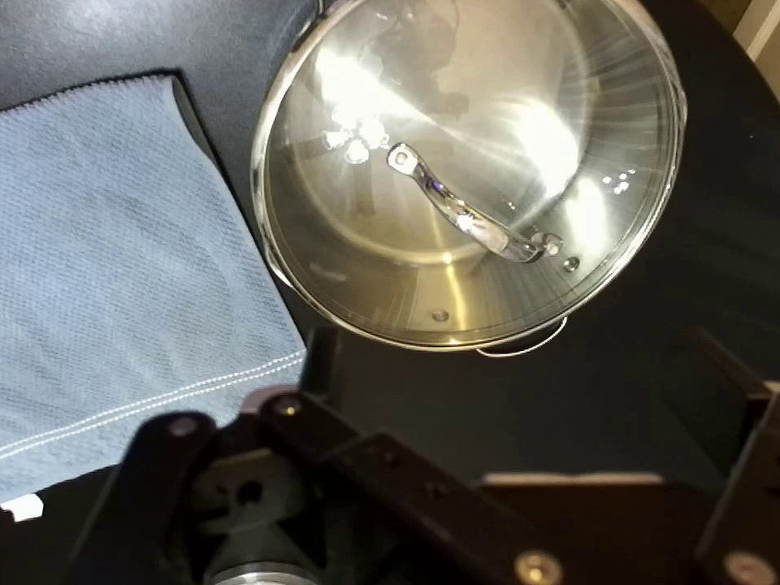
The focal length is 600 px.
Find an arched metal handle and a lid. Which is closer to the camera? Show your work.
Arched metal handle: at (504, 242), depth ≈ 30.1 cm
Lid: at (472, 127), depth ≈ 44.4 cm
Comparison: 30.1 < 44.4
Closer: arched metal handle
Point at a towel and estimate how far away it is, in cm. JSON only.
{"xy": [78, 309], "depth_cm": 49.0}
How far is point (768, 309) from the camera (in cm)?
59.5
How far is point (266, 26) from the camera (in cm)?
38.6
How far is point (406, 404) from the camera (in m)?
0.61
